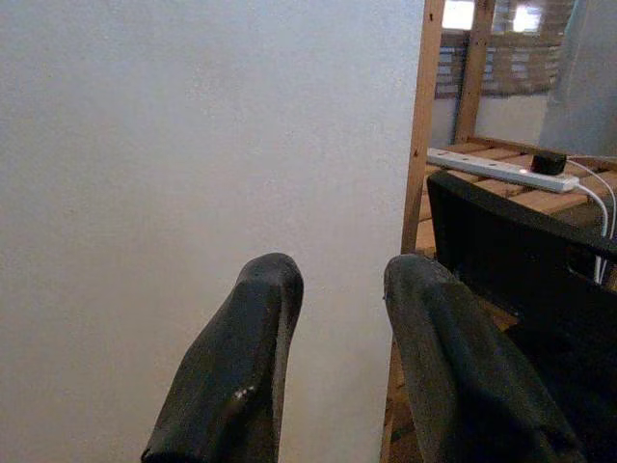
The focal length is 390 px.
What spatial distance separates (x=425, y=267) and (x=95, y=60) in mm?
274

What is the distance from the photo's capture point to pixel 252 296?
73 millimetres

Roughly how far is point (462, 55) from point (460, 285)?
112.5cm

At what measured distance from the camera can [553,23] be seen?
3.912 ft

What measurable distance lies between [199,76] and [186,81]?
0.010 meters

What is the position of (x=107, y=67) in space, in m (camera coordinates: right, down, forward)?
(-0.140, -0.112, 0.268)

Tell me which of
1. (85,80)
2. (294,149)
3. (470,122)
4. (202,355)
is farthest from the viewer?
(470,122)

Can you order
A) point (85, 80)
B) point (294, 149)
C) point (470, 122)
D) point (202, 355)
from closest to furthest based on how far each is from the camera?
point (202, 355)
point (85, 80)
point (294, 149)
point (470, 122)

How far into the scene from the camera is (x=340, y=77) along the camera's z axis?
0.360 metres

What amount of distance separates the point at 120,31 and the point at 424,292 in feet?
0.930

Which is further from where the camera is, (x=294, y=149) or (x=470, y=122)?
(x=470, y=122)

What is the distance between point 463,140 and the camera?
1.121m

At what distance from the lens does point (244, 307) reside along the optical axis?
0.070 metres

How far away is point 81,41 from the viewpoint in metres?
0.255

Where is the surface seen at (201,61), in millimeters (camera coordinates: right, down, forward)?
(-82, -126, 291)

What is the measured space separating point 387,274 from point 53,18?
0.270m

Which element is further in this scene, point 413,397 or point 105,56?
point 105,56

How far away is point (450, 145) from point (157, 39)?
39.04 inches

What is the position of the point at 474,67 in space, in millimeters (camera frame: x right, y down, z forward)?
(438, -440, 1052)

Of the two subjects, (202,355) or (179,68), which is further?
(179,68)

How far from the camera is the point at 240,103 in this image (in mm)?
325

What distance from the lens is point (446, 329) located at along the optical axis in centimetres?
6.5

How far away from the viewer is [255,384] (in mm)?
58
